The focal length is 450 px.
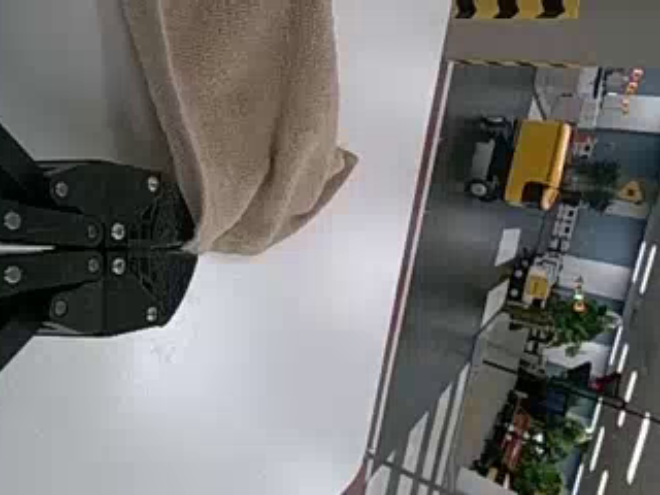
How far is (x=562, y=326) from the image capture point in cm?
836.7

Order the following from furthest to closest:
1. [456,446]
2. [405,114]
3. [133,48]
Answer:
[456,446] → [405,114] → [133,48]

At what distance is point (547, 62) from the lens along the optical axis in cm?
251.6

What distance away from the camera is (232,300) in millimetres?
343

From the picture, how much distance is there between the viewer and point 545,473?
33.562 ft

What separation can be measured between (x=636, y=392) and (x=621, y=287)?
14.563ft

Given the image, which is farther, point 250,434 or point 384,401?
point 384,401

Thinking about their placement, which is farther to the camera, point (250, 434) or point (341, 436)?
point (341, 436)

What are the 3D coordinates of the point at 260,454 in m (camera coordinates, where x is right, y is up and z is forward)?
(-0.065, -0.198, 0.429)

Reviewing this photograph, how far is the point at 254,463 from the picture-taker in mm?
423

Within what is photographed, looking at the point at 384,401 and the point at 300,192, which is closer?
the point at 300,192

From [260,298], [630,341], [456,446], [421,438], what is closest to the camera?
[260,298]

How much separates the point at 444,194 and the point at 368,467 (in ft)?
7.234

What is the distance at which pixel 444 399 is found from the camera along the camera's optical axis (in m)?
5.387

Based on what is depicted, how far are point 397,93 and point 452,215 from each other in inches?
141.32

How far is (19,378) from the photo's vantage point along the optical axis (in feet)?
0.732

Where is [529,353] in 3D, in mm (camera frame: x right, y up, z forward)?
(4815, -2568, 10617)

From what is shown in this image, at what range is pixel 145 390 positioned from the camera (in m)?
0.290

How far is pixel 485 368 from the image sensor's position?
749.5 centimetres

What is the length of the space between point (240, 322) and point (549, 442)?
13.531m

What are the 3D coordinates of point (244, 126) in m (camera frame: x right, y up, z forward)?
(-0.051, 0.072, 0.269)

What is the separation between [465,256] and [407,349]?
155.1cm

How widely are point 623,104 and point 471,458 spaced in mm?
10112
